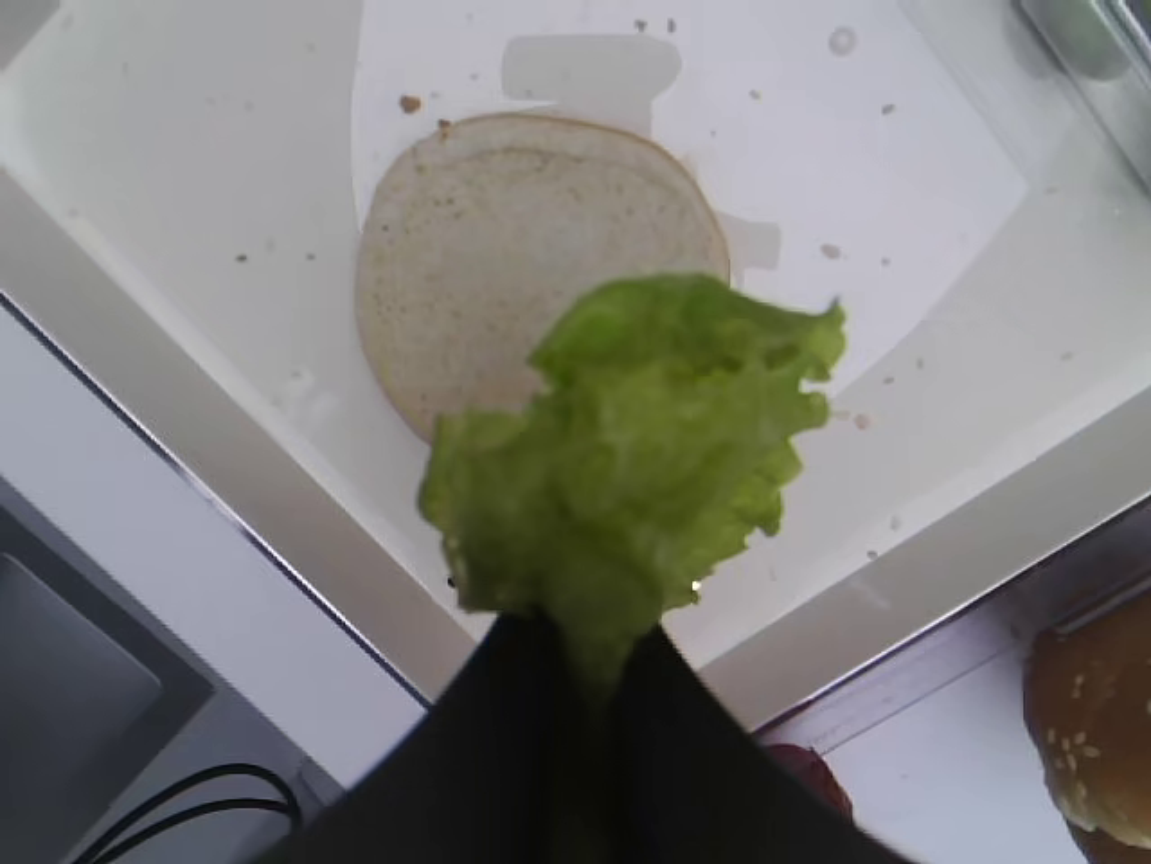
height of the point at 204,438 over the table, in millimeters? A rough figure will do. 16
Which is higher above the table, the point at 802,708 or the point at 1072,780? point at 1072,780
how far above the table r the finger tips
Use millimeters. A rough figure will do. 117
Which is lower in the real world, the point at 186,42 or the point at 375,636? point at 186,42
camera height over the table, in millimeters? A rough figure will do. 216
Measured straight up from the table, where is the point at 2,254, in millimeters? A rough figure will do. 18
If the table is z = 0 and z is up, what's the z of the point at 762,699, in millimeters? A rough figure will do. 17
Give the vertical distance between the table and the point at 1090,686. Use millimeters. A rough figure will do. 52
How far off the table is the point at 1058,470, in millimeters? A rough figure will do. 0
